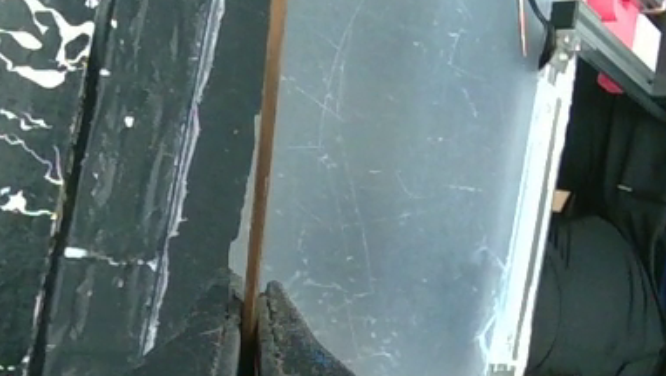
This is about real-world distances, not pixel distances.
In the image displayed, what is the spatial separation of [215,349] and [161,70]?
1.113 ft

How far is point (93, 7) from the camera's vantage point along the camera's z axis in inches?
14.89

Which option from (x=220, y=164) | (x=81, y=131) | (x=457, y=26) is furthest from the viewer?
(x=457, y=26)

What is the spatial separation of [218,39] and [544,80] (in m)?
0.449

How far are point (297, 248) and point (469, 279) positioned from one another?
0.836 ft

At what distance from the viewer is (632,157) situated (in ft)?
3.580

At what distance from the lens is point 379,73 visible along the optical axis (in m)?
0.574

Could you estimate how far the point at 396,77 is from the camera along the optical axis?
0.594 meters

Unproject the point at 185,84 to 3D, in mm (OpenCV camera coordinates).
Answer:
(-86, -60, 433)

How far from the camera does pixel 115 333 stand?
0.410 meters

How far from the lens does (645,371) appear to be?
3.285 feet

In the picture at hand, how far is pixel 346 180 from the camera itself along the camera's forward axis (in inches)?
21.88

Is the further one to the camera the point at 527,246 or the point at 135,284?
the point at 527,246

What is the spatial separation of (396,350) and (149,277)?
0.276 m

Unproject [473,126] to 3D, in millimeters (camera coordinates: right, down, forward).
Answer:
(124, -55, 693)

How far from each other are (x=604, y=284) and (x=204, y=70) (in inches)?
27.02

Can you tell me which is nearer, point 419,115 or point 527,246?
point 419,115

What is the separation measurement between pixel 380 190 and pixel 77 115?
27.4cm

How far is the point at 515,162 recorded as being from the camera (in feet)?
2.505

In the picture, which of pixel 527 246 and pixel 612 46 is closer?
pixel 527 246

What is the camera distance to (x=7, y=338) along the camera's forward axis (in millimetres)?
358

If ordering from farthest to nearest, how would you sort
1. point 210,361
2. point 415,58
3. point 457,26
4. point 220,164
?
point 457,26
point 415,58
point 220,164
point 210,361

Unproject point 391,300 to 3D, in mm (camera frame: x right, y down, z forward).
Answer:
(46, 92, 620)
